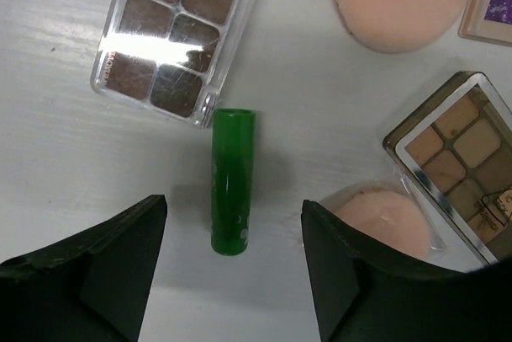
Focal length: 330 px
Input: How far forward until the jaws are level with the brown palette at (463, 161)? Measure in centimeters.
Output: Estimated 2.4cm.
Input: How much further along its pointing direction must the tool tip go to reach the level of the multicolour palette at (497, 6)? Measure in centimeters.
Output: The multicolour palette at (497, 6): 6.5cm.
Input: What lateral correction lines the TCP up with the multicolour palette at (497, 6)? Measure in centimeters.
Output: About 11.6cm right.
